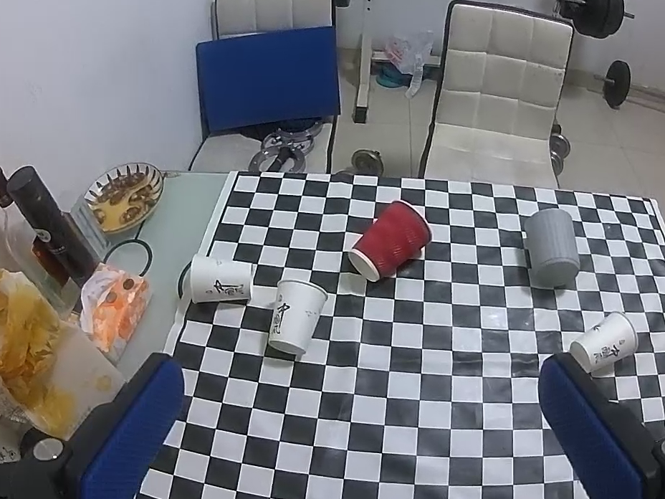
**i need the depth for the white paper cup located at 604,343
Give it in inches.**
21.9

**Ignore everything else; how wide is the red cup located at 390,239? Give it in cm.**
8.4

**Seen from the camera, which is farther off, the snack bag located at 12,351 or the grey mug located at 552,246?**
grey mug

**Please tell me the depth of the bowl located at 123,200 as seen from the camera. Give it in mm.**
792

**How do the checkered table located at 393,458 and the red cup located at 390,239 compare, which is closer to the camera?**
checkered table

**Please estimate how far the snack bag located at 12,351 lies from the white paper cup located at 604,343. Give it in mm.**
761

